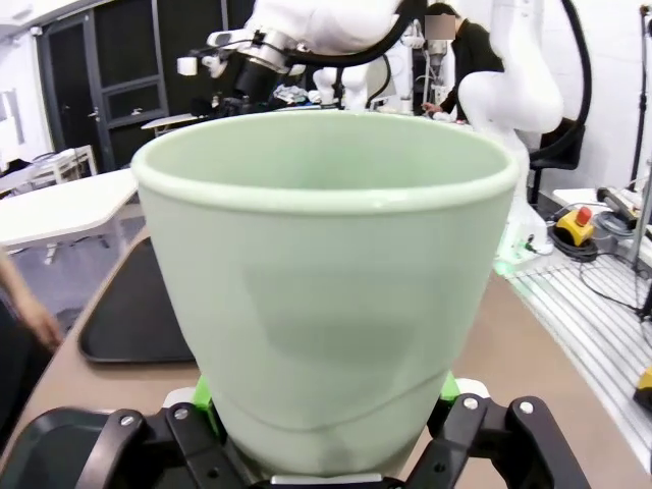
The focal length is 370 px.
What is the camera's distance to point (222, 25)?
3.73 meters

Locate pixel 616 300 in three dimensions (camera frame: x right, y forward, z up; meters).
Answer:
(0.610, 0.597, -0.104)

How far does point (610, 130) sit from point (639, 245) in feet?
6.95

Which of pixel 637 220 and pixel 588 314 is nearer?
pixel 588 314

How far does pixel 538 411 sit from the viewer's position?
86 millimetres

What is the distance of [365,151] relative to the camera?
0.381 ft

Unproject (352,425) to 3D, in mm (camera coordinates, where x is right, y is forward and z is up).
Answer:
(6, 75, -38)

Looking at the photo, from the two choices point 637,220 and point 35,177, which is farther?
point 35,177

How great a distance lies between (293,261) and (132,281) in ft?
1.78

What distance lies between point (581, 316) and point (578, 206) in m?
0.49

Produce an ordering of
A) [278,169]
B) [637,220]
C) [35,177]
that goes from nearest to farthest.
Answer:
[278,169]
[637,220]
[35,177]

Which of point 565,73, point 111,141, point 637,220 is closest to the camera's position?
point 637,220

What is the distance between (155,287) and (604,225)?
1018 mm

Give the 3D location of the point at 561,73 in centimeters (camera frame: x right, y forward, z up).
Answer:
(215.0, 259.6, 160.6)

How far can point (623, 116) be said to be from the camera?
1885mm

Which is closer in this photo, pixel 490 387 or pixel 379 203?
pixel 379 203

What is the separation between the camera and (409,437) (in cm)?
9.0

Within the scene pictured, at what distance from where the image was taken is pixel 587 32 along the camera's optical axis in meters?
2.05

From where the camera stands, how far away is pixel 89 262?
2539 millimetres

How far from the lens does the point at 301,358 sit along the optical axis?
0.204 feet

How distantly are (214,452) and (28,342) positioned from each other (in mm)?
485

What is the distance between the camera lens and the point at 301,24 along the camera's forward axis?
45.8cm

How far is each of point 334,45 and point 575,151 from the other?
2.60 metres
